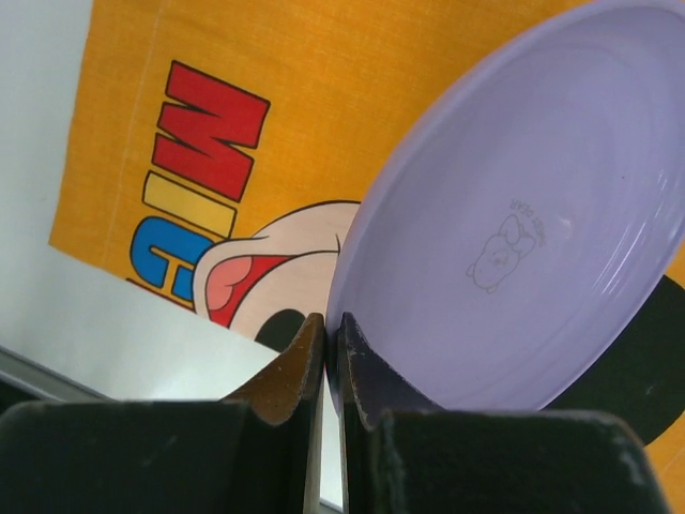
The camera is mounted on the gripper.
40 centimetres — is the spot at <284, 117> closer than that to the camera? True or false?

true

Tell me how far into the scene the spot at <210, 391> sits, measured from the camera. Round it.

37 centimetres

Work out which of the spot at <182, 351> and the spot at <678, 236> is closer to the camera.

the spot at <678, 236>

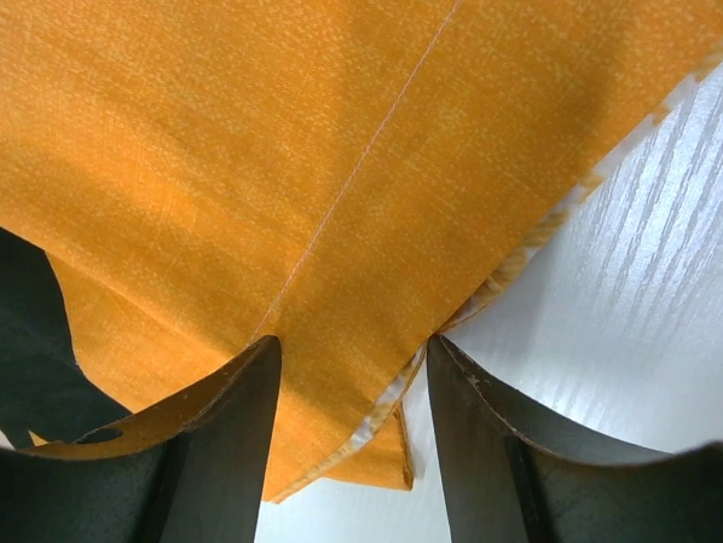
4 centimetres — is the spot at <642, 40> closer than that to the camera? True or false?

false

Tell me how far into the scene the spot at <127, 207> sits, measured from the camera. Round it.

15 centimetres

Work out which of the spot at <631, 387> and the spot at <693, 110> is closer to the camera.

the spot at <693, 110>

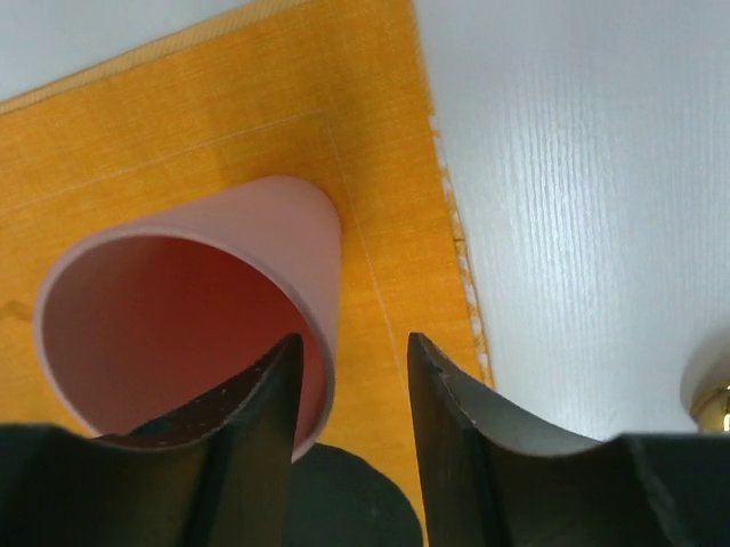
10 centimetres — is the spot at <355, 104> closer than that to the camera? True or false?

false

Tell me how far into the scene the spot at <574, 114> sits, measured from the camera. Round it.

20 centimetres

Work out which of the spot at <525, 403> and the spot at <551, 106> is closer to the camera.

the spot at <551, 106>

